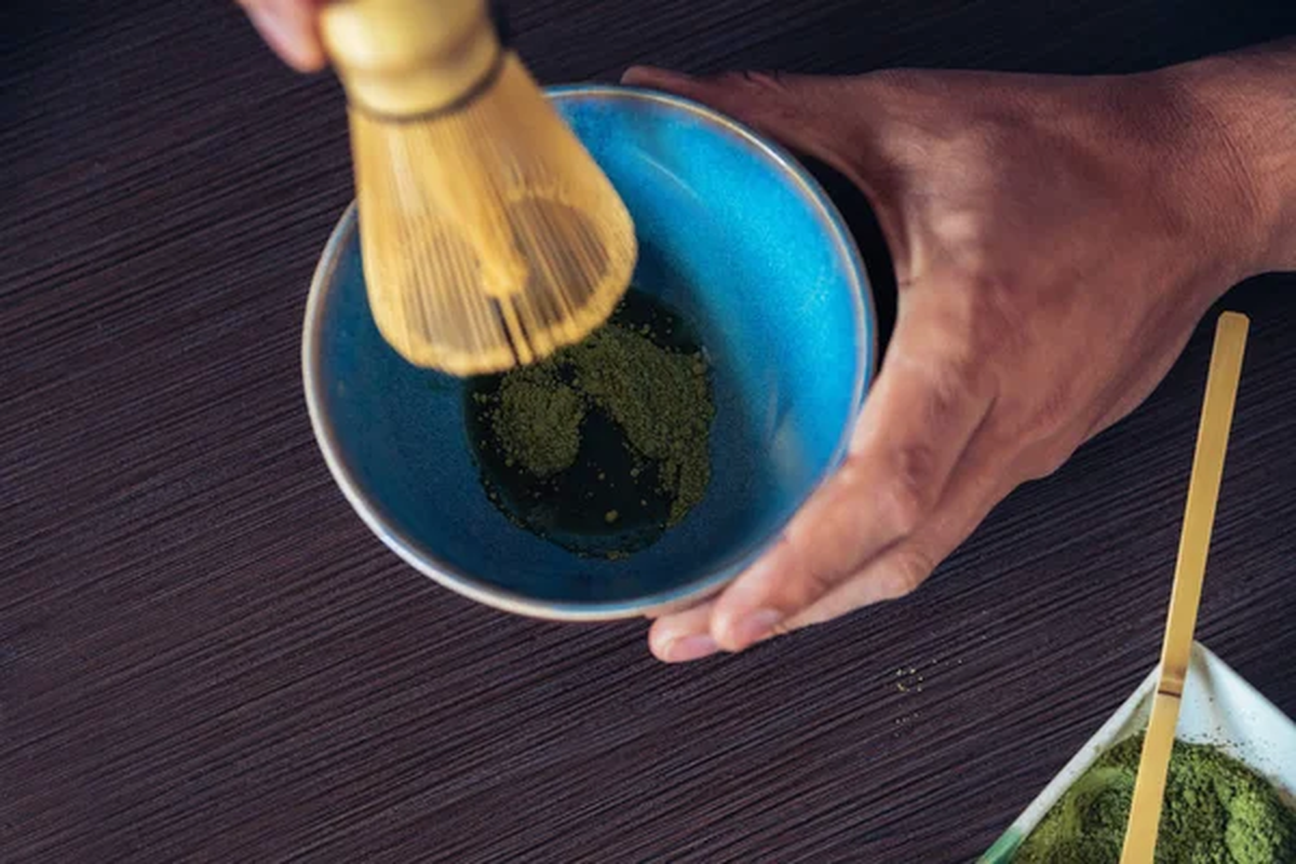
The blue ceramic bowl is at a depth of 43 centimetres.
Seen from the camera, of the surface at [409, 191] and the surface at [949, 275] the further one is the surface at [949, 275].
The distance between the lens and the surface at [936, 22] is 45 centimetres.
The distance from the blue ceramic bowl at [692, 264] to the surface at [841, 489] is 7 centimetres.
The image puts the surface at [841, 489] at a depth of 39 centimetres.
